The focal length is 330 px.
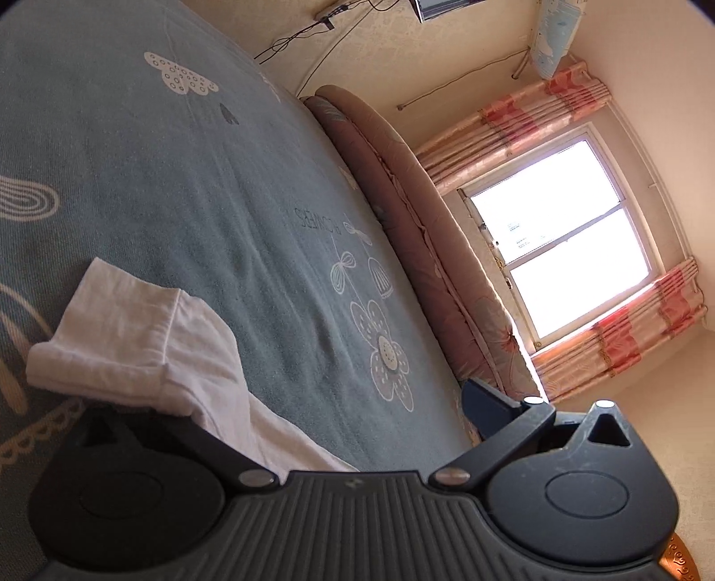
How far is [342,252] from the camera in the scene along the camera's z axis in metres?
0.488

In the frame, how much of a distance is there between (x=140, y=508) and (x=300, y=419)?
7.29 inches

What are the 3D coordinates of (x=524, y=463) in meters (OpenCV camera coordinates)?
(0.038, 0.036, 0.061)

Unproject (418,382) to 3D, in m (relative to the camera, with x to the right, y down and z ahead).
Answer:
(0.104, 0.132, 0.528)

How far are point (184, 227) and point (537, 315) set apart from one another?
2655 millimetres

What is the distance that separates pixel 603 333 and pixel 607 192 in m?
1.167

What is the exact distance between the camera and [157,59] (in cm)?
23.9

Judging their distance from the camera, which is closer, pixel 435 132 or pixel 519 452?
pixel 519 452

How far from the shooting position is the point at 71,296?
0.109 meters

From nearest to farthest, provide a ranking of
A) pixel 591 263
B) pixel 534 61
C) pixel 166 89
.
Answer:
pixel 166 89 → pixel 534 61 → pixel 591 263

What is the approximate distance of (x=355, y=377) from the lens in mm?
334

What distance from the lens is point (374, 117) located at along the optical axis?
3.149ft

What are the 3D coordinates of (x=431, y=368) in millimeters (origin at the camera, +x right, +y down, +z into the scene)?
(158, 137, 659)

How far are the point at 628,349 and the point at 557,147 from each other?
1719mm

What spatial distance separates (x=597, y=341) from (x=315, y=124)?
7.888 feet

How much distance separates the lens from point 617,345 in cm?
196.9

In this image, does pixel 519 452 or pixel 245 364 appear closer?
pixel 519 452

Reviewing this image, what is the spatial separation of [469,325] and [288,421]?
2.484ft

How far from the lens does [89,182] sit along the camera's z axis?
0.136m

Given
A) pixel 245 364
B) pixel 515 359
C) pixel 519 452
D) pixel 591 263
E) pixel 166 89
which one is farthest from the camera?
pixel 591 263

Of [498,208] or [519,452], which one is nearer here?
[519,452]

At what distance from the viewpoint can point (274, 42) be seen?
3.501 feet

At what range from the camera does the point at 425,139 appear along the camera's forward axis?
2341mm
